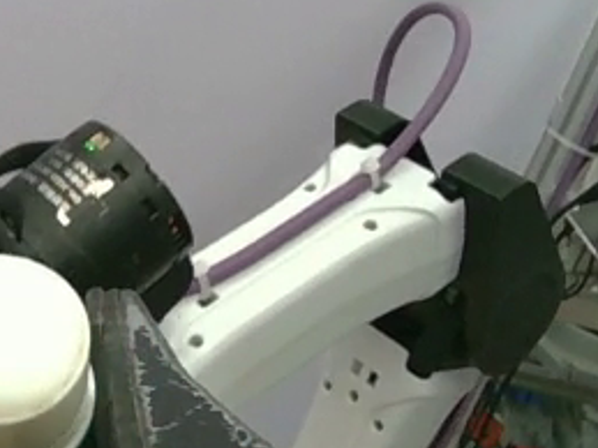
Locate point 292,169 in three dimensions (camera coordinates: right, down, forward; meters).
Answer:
(-0.009, -0.044, 0.807)

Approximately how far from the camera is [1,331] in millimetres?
94

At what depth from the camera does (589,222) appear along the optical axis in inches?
33.53

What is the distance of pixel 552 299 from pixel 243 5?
0.34m

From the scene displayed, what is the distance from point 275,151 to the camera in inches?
31.34

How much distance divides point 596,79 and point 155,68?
1.167ft

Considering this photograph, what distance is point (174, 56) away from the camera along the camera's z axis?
0.74 m

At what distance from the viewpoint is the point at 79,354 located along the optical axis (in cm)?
9.7

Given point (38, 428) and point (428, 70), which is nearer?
point (38, 428)

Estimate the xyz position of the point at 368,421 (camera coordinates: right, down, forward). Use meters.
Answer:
(0.031, 0.098, 0.521)

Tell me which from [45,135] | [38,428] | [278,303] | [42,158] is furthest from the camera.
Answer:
[45,135]

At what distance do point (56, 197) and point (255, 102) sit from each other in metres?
0.48

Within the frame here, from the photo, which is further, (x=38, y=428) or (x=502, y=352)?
(x=502, y=352)

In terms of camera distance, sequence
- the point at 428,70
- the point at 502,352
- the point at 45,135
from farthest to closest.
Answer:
the point at 428,70, the point at 45,135, the point at 502,352

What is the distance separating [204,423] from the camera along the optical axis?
9.7cm

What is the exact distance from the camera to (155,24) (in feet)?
2.37

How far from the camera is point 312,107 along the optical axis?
2.596 feet

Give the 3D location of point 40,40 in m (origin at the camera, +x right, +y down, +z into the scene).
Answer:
(-0.187, -0.133, 0.696)

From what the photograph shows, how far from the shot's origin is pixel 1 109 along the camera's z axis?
0.71 m

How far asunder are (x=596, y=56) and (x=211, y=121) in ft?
1.03

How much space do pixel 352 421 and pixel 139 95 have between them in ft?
1.06

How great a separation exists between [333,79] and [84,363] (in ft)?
2.30
